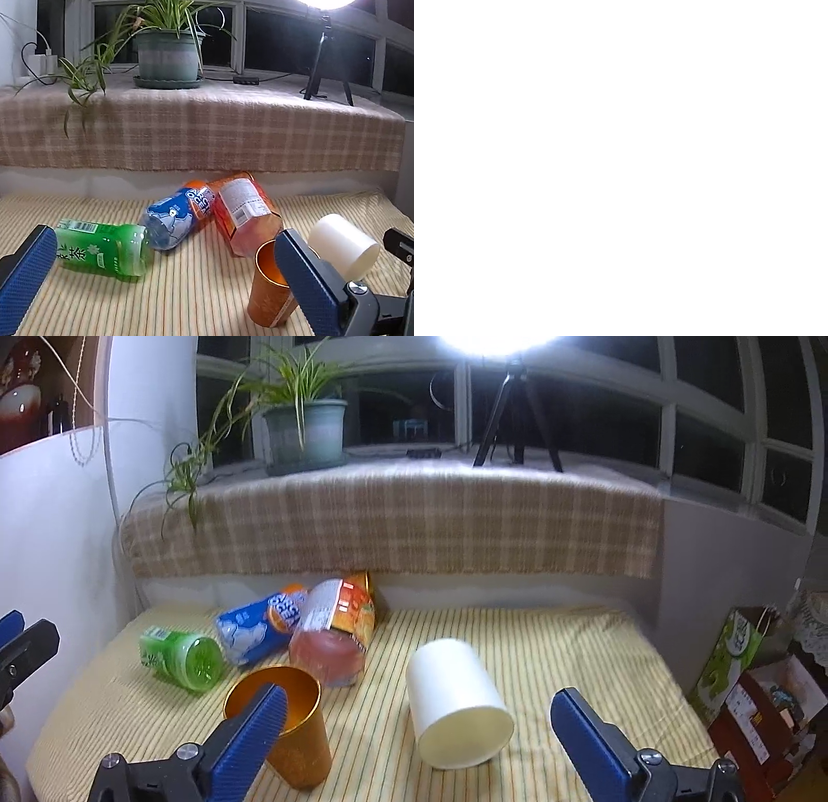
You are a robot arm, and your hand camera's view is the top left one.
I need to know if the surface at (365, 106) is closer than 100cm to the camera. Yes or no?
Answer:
Yes
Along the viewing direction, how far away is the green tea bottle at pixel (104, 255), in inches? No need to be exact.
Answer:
11
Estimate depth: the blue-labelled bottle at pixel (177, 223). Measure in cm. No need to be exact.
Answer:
35
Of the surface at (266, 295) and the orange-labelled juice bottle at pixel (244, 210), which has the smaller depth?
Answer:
surface at (266, 295)
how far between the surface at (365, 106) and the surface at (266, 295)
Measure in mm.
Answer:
542
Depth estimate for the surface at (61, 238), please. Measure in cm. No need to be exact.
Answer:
29
